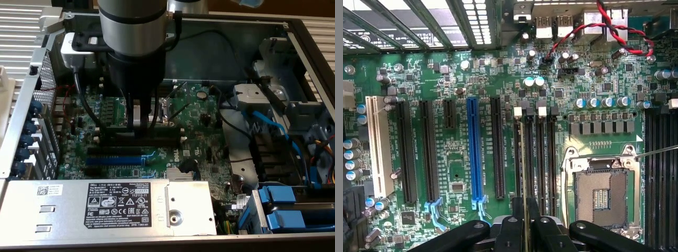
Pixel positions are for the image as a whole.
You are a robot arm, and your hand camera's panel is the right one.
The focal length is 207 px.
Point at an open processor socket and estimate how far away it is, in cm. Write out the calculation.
Position in the image: (602, 192)
Edges: (562, 193), (640, 191)
Apparent span = √((640 - 562)² + (193 - 191)²) = 78 px
Actual span ≈ 7.7 cm
Distance = focal length · actual span / apparent span = 207 · 7.7 / 78 = 20.4 cm
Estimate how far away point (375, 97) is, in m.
0.168
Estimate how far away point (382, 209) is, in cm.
18.9
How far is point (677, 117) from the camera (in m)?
0.188
